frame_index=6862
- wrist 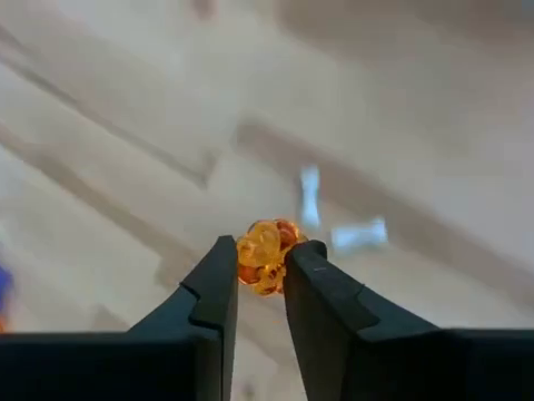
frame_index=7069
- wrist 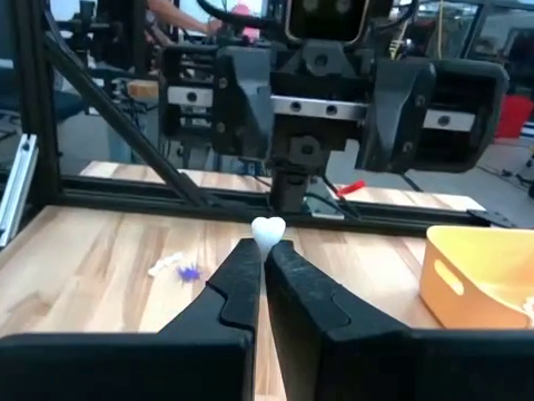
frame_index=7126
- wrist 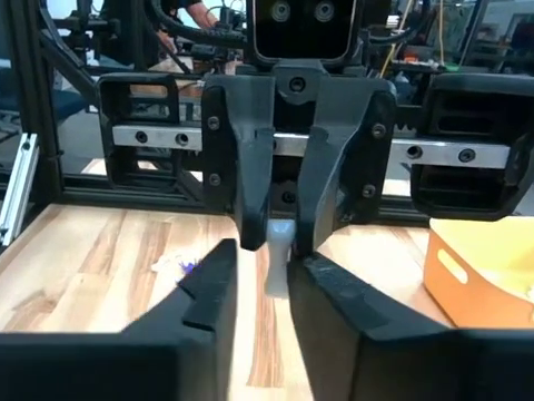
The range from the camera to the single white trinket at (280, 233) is 10.3 cm.
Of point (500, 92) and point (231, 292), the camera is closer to point (231, 292).
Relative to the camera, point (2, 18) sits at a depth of 39.7 cm.
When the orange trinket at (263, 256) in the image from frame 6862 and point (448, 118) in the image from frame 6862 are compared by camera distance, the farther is point (448, 118) in the image from frame 6862.
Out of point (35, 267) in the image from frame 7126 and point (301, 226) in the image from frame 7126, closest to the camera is point (301, 226) in the image from frame 7126.
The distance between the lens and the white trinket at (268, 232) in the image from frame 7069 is 10.5 cm.
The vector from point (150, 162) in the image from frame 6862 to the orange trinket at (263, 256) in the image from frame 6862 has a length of 11.4 cm.
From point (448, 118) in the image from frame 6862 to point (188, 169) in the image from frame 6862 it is 12.6 cm.
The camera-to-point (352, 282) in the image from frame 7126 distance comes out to 7.9 cm.
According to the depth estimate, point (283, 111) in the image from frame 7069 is 20.4 cm from the camera.
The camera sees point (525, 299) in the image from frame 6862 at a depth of 16.5 cm.
